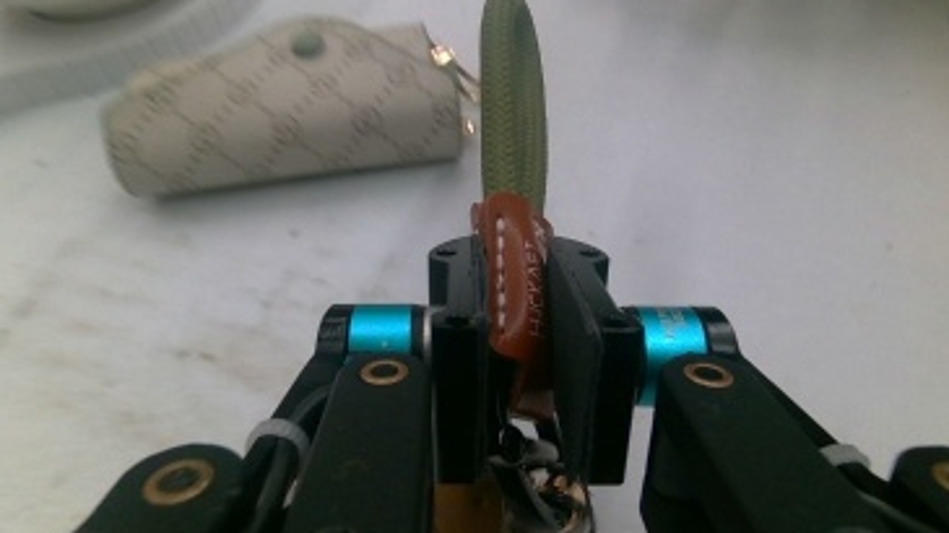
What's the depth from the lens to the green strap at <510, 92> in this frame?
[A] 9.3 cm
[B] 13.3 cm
[B] 13.3 cm
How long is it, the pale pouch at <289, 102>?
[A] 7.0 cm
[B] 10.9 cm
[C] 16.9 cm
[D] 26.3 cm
[B] 10.9 cm
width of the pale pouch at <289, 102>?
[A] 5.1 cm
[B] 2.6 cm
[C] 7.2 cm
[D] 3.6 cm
[A] 5.1 cm
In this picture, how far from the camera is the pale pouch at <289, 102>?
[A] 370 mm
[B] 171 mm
[B] 171 mm
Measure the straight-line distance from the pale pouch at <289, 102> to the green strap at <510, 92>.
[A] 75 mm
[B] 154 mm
[A] 75 mm
